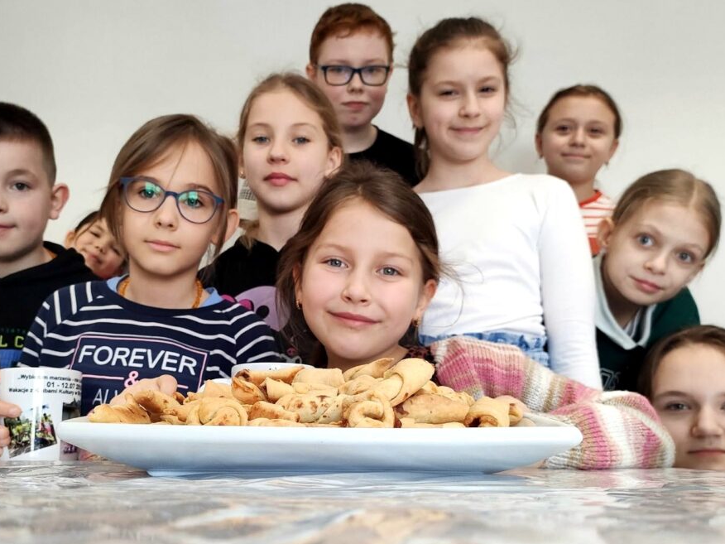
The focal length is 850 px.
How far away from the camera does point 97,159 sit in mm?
3324

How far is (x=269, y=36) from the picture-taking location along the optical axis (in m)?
3.31

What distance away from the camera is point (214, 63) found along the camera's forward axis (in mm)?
3298

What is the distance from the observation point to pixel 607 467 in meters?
0.73

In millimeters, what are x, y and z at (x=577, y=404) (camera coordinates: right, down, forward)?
(202, 126, 816)

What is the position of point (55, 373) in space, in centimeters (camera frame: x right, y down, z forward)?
(-29, 9, 77)

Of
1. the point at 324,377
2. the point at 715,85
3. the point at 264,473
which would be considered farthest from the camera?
the point at 715,85

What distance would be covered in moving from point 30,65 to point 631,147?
2342 millimetres

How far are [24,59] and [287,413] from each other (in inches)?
130

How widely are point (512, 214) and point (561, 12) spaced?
1.95 meters

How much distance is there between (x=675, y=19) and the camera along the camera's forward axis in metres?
3.17

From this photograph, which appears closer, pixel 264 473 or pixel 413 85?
pixel 264 473

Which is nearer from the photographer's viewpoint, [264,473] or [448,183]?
[264,473]

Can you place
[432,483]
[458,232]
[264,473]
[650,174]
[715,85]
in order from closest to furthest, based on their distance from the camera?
[432,483] < [264,473] < [458,232] < [650,174] < [715,85]

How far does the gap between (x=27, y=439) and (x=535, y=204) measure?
104 cm

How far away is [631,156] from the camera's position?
3136 mm

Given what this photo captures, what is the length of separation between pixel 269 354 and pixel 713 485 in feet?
2.93

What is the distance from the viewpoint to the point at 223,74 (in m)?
3.29

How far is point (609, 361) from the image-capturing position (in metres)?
1.86

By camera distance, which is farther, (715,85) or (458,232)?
(715,85)

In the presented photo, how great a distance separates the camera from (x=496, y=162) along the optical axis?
3059 mm

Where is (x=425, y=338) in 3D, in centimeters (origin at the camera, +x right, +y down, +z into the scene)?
(10, 11, 141)

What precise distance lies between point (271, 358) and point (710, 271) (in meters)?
2.31
